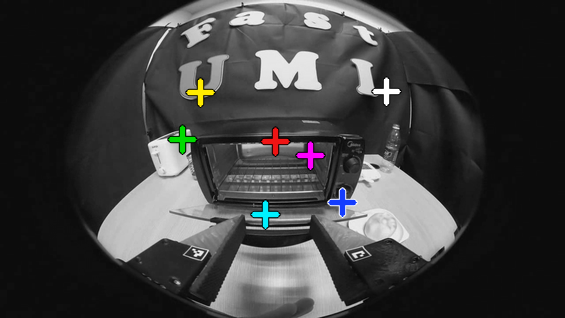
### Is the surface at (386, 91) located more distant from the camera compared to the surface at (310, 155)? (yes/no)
Yes

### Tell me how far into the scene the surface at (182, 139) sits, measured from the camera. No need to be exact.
About 44 cm

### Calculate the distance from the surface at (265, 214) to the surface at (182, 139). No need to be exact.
About 44 cm

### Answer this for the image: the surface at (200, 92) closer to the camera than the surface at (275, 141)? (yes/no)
No

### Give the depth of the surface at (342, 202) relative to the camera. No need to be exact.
About 28 cm

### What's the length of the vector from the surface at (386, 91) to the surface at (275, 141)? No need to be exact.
About 85 cm

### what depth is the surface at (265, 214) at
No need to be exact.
About 28 cm

